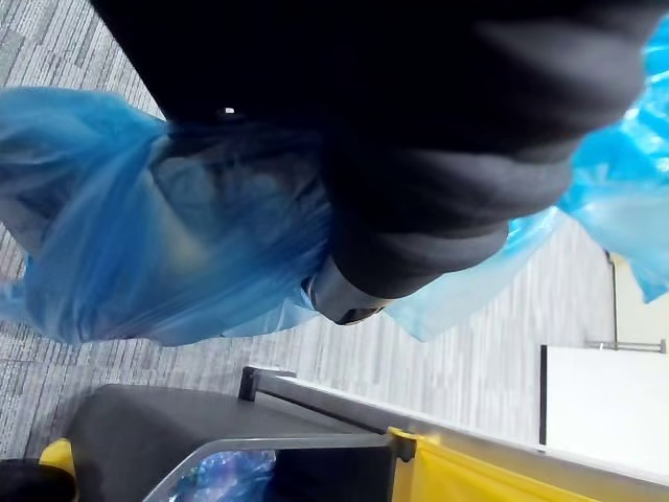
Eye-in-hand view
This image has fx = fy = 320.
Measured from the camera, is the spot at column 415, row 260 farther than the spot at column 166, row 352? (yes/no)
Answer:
No.
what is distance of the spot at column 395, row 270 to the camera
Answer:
8.0 cm.
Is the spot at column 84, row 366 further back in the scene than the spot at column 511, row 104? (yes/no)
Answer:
Yes.
